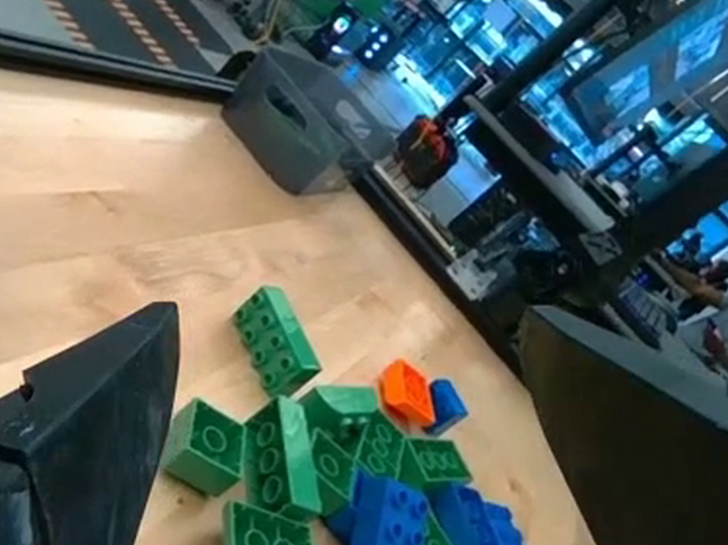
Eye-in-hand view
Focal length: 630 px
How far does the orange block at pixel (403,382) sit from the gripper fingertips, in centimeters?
39.7 cm
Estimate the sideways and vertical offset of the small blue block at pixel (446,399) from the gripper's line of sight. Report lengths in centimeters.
Right 11.2 cm, then down 23.8 cm
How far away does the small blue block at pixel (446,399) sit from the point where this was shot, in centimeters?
49.4 cm
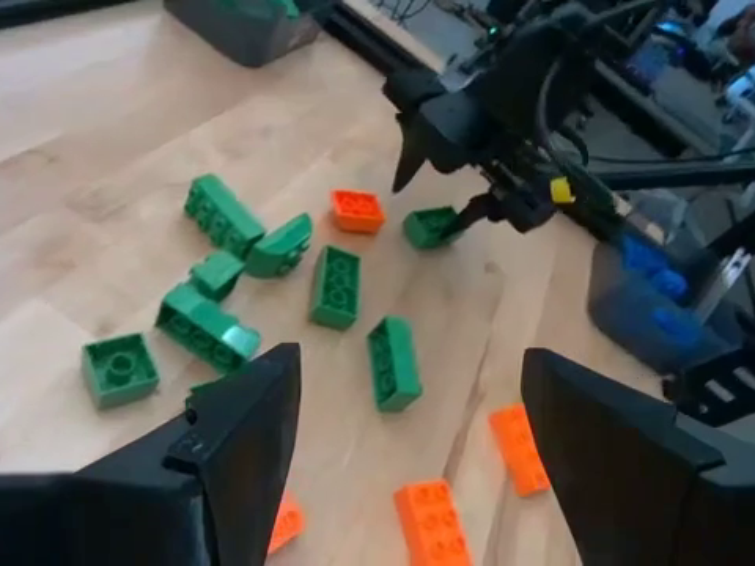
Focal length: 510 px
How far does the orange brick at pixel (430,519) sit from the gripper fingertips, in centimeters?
24.8 cm
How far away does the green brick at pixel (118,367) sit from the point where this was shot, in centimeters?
29.2 cm
